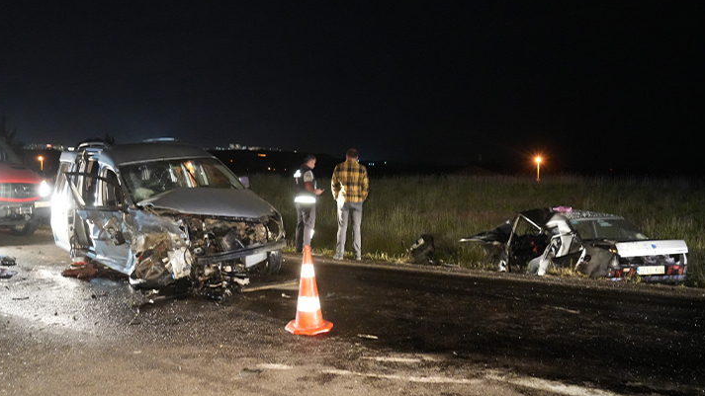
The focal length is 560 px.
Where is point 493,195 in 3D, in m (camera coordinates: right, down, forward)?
(5.86, -0.12, 23.03)

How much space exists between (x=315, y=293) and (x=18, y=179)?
9.82 m

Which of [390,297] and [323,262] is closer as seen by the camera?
[390,297]

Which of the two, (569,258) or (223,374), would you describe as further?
(569,258)

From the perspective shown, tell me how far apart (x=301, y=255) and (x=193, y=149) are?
2808 mm

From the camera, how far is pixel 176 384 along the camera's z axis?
4060 mm

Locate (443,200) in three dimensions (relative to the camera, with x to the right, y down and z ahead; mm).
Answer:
(3505, 115, 21416)

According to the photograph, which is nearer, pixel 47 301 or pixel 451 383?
pixel 451 383

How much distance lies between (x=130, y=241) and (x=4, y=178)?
694 cm

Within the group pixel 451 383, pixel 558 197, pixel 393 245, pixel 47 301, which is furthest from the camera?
pixel 558 197

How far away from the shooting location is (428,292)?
7.11m

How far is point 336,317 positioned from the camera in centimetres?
592

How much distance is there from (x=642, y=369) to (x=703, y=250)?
797 centimetres

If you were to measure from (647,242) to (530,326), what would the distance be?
316 cm

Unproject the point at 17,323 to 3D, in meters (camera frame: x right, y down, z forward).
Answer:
(-3.45, 1.29, 5.70)

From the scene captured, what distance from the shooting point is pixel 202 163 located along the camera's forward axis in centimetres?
887

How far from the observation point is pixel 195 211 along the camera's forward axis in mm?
6948

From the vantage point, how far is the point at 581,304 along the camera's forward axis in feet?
21.2

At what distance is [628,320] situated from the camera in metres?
5.82

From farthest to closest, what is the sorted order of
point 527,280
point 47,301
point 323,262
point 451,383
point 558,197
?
point 558,197, point 323,262, point 527,280, point 47,301, point 451,383

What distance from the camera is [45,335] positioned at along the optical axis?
5321 mm

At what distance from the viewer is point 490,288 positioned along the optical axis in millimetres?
7342

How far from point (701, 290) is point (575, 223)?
74.0 inches
